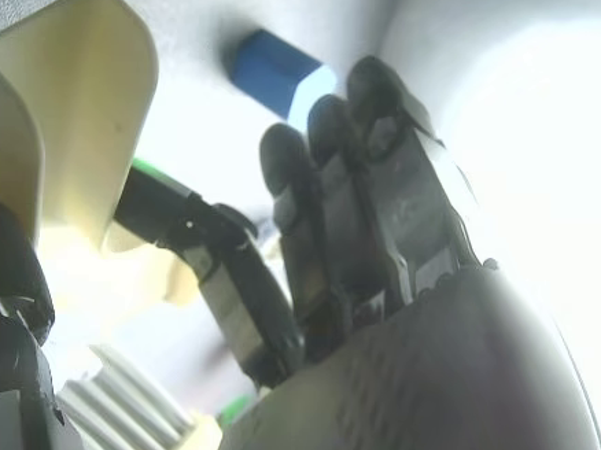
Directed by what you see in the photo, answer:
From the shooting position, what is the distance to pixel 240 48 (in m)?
0.218

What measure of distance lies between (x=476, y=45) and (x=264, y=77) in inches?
5.93

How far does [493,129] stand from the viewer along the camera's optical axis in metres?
0.307

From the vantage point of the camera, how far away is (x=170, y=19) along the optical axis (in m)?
0.179

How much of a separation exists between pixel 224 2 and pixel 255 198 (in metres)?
0.131

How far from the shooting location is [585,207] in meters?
0.288

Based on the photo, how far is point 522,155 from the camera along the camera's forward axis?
30.2 cm

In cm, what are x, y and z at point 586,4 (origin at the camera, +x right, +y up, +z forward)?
(14.3, 11.0, 23.3)

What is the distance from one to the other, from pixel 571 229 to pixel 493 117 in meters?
0.093

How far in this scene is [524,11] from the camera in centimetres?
25.7

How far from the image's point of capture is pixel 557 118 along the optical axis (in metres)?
0.273

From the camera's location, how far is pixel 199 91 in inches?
8.34

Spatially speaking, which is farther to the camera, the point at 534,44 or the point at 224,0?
the point at 534,44

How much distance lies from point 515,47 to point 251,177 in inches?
6.75

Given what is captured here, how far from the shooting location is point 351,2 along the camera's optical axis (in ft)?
0.886

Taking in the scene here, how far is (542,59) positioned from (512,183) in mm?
84

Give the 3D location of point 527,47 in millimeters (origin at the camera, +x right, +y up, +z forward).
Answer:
(129, 100, 265)

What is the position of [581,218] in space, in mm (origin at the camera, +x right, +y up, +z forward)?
(185, 4, 294)

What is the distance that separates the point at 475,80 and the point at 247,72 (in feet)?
0.524
